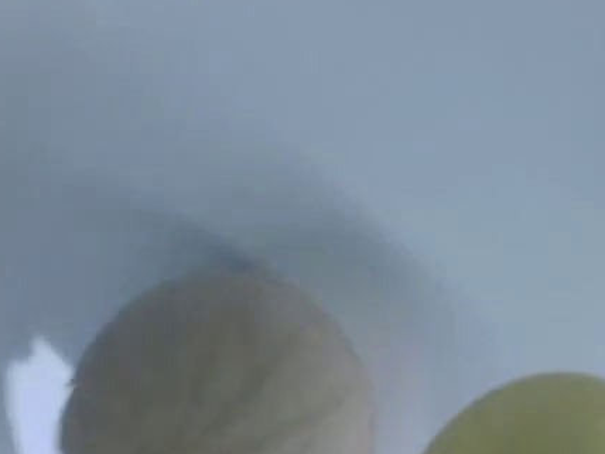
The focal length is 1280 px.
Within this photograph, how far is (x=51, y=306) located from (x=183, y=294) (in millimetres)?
61

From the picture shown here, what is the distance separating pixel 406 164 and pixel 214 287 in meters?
0.045

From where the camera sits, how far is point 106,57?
0.856ft

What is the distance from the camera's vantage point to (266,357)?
210mm

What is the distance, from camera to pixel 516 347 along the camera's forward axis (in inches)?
8.93

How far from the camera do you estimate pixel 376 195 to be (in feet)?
0.781

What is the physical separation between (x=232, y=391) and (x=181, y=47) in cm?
7.8

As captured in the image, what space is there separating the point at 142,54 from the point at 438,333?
0.264 feet

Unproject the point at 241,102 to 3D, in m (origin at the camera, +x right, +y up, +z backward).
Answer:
(-0.011, 0.024, -0.250)

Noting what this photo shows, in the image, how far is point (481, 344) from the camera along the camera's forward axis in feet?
0.753

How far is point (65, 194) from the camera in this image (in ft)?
0.869

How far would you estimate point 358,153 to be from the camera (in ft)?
0.787

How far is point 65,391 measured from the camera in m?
0.264

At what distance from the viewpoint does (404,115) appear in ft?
0.776

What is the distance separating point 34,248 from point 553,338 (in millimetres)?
108

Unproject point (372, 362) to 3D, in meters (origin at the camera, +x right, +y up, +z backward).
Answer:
(0.013, -0.025, -0.237)

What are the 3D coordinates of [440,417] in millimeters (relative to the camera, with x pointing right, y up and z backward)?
(25, -35, -232)

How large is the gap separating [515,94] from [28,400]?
0.383ft
